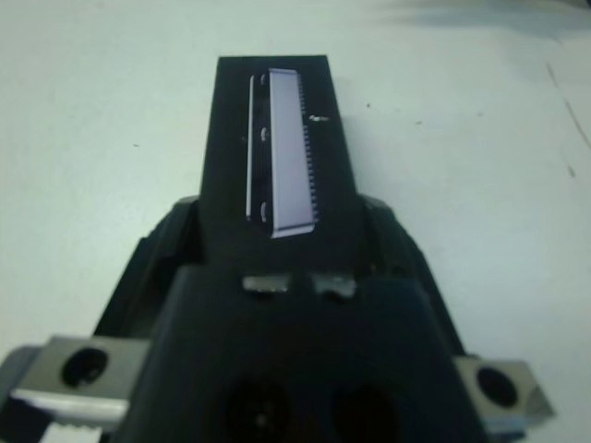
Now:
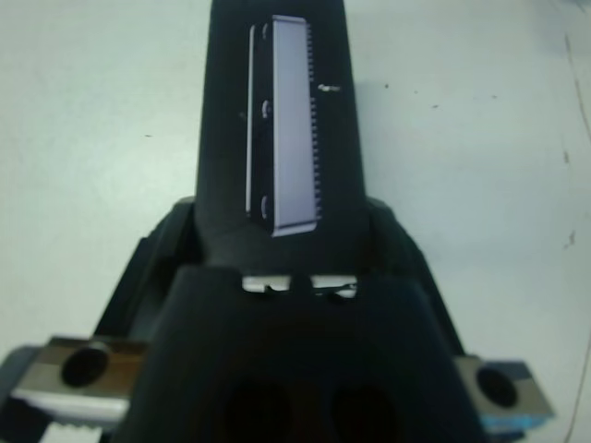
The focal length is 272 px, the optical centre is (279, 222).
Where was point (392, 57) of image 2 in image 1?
[375, 84]
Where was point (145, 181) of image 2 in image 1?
[128, 186]
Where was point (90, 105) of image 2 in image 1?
[95, 121]
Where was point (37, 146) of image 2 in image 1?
[38, 153]
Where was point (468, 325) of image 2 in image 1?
hidden
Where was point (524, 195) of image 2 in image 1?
[532, 209]
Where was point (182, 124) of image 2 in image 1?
[174, 136]
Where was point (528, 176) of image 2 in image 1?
[532, 190]
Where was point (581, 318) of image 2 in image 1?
out of view
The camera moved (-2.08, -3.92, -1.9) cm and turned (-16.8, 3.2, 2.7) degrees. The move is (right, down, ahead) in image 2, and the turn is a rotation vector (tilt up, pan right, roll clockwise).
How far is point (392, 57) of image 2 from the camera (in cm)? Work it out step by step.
Same point in image 1: (375, 84)
Lens distortion: small
Without the rotation = (375, 84) rotated by (16.8, -3.2, -2.7) degrees = (368, -39)
Disparity in y = -39 - 57 = -96 px
Pixels from centre = -39 - 222 = -261 px
Depth = (focal length · move down - pixels from centre · move ahead) / disparity = (272 · (-3.92) - (-261) · (-1.9)) / (-96) = (-1066.24 - 495.9) / (-96) = -1562.14 / (-96) = 16.3 cm
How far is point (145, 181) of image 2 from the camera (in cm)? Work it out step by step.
Same point in image 1: (128, 186)
Lens distortion: small
Without the rotation = (128, 186) rotated by (16.8, -3.2, -2.7) degrees = (89, 105)
Disparity in y = 105 - 181 = -76 px
Pixels from centre = 105 - 222 = -117 px
Depth = (focal length · move down - pixels from centre · move ahead) / disparity = (272 · (-3.92) - (-117) · (-1.9)) / (-76) = (-1066.24 - 222.3) / (-76) = -1288.54 / (-76) = 17.0 cm
